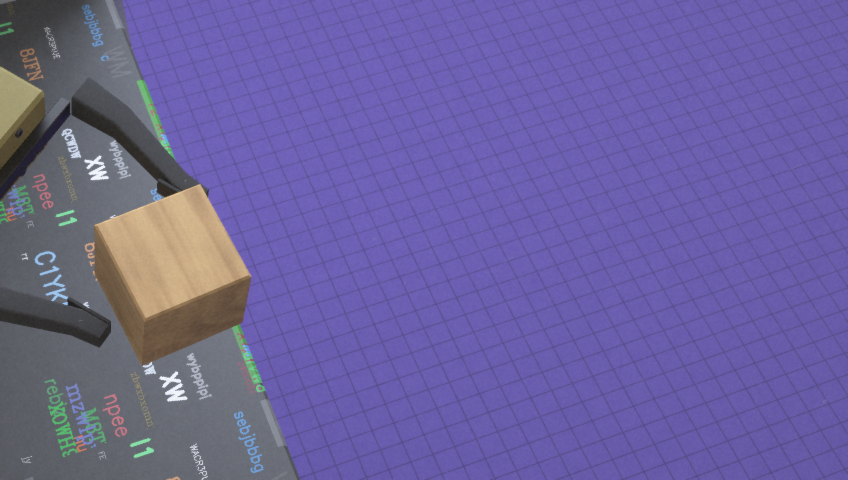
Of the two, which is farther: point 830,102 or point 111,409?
point 830,102

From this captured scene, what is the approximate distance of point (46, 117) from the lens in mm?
787

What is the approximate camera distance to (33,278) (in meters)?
0.993

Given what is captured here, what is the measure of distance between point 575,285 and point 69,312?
1094mm

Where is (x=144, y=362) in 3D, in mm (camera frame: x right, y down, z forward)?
(-140, 62, 767)

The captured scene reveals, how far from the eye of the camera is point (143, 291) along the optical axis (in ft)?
2.389

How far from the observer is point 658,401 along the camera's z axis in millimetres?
1688

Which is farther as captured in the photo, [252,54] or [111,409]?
[252,54]

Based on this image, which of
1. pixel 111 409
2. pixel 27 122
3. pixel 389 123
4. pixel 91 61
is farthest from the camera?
pixel 389 123

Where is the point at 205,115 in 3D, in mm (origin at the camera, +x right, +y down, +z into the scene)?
(-274, -156, 1917)

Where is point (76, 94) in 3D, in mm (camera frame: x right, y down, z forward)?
(-180, -76, 793)

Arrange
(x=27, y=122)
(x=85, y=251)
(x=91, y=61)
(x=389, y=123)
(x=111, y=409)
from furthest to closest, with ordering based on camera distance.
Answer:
(x=389, y=123)
(x=91, y=61)
(x=85, y=251)
(x=111, y=409)
(x=27, y=122)

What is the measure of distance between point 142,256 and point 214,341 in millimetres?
238

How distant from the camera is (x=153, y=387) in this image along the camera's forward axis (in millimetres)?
947

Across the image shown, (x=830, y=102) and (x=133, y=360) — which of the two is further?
(x=830, y=102)

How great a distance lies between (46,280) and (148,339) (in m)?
0.274

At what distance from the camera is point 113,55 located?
110.8 cm

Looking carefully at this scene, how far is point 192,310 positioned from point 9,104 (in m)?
0.141

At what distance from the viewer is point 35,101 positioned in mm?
768

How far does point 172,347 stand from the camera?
2.524 feet

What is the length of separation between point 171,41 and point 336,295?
1.495ft

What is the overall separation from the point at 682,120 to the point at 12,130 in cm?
128.7

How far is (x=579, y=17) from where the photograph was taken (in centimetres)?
202.8
